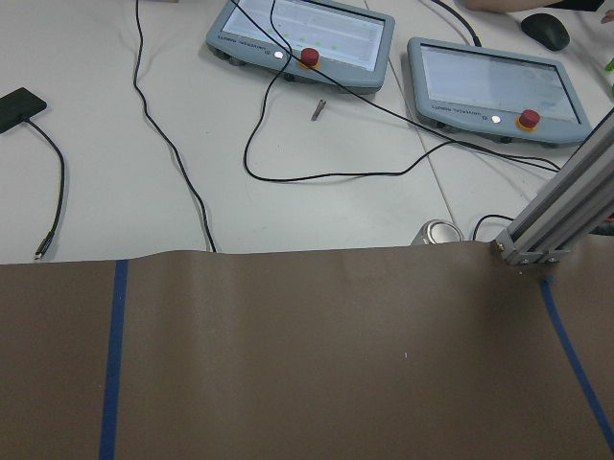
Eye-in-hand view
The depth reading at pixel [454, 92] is 73.5 centimeters.
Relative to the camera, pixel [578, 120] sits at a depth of 74.1 centimeters.
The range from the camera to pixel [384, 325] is 39.8 centimeters.
